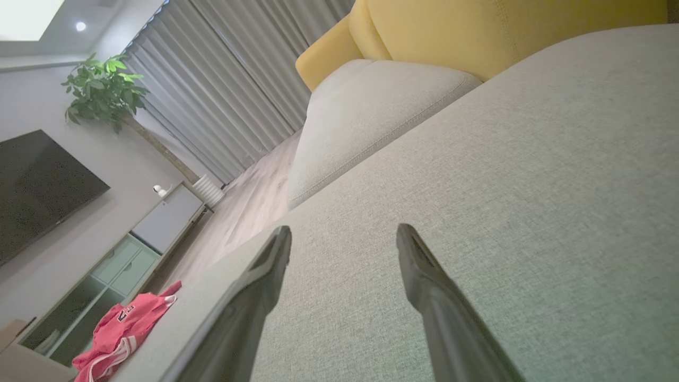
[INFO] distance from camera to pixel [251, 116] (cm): 363
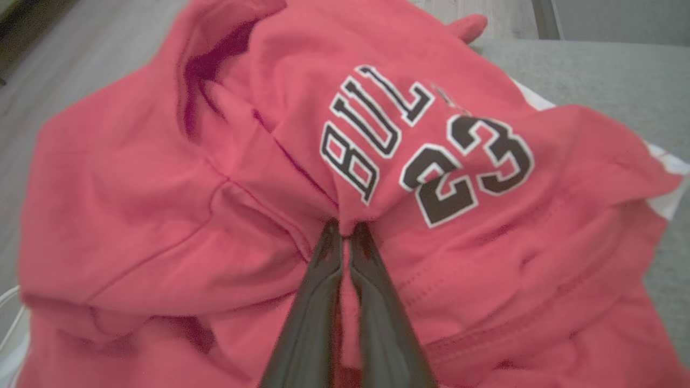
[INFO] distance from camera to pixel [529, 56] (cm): 15
